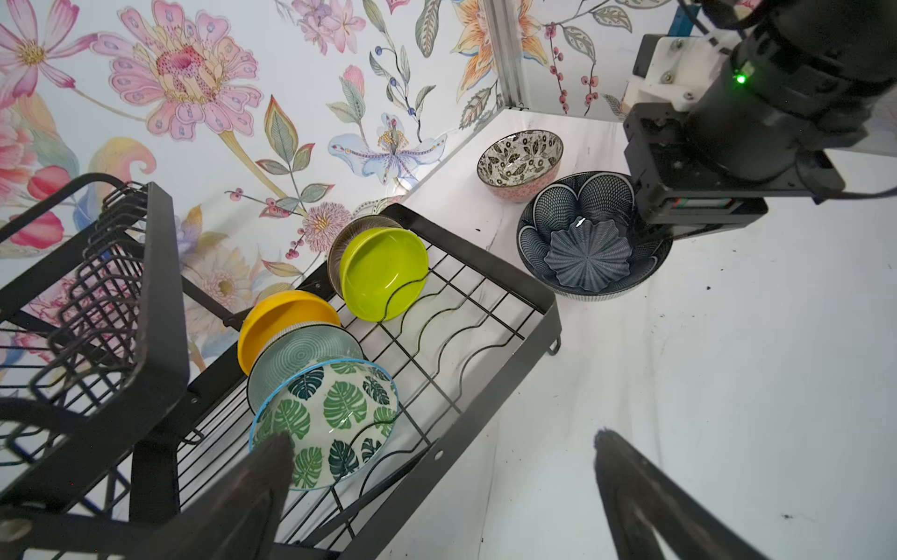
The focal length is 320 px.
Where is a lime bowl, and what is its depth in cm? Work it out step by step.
Location: (383, 274)
Opposite edges: (341, 287), (428, 258)
Size in the image = sqrt((428 - 341)^2 + (287 - 258)^2) = 92 px
Actual size ≈ 11.1 cm
Depth = focal length * actual size / size in the image = 320 * 11.1 / 92 = 38.6 cm
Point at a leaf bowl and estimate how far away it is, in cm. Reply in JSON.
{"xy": [330, 421], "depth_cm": 32.2}
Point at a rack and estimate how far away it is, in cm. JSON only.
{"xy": [462, 247], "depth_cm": 36.7}
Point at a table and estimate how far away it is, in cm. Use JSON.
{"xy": [728, 387], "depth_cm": 25.0}
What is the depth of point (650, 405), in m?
0.262
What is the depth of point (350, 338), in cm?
33.4
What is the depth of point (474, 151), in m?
0.590
